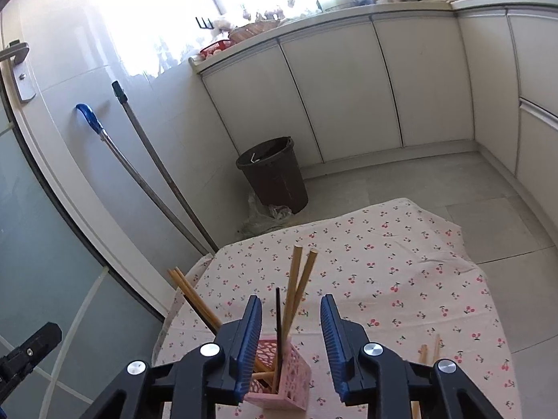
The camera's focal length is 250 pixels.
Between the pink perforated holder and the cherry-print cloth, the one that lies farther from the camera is the cherry-print cloth.
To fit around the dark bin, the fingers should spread 0.220 metres.
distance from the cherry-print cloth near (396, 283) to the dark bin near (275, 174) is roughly 0.711 metres
